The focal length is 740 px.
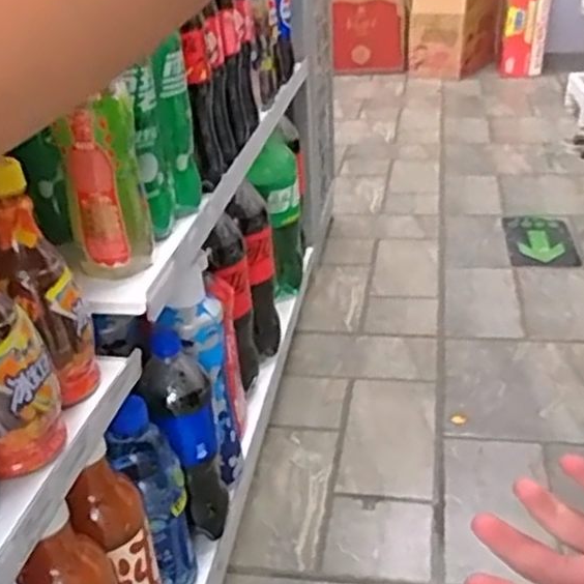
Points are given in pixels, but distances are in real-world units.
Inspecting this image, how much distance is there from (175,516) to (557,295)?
3.456ft

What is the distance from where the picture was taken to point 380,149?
2.486m

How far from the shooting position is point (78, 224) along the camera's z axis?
2.076 ft

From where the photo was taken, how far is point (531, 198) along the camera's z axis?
79.73 inches

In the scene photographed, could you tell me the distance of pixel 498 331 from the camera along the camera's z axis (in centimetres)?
141.2

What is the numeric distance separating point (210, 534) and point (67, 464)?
1.220 feet

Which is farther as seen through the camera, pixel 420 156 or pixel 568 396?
pixel 420 156

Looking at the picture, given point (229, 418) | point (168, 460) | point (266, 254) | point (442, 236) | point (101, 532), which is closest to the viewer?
point (101, 532)

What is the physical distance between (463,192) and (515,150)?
1.306ft

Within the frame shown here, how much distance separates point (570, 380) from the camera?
124.9cm

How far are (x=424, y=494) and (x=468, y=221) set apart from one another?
1003 millimetres

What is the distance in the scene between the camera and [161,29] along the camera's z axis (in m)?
0.306

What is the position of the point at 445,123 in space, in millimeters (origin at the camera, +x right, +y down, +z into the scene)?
(532, -572, 2673)

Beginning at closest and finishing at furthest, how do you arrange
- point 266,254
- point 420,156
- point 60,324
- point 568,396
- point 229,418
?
1. point 60,324
2. point 229,418
3. point 266,254
4. point 568,396
5. point 420,156

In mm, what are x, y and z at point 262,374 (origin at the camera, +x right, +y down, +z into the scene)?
(-45, 128, 1137)

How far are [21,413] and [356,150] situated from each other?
2.110m

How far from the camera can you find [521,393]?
1.224 m

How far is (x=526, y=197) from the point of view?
204.0cm

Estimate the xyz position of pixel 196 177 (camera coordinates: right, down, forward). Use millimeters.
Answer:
(-97, -113, 768)

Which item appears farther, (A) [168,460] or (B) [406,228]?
(B) [406,228]

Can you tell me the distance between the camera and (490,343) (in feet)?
4.484

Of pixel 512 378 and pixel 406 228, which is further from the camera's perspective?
pixel 406 228

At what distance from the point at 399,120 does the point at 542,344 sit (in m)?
1.547
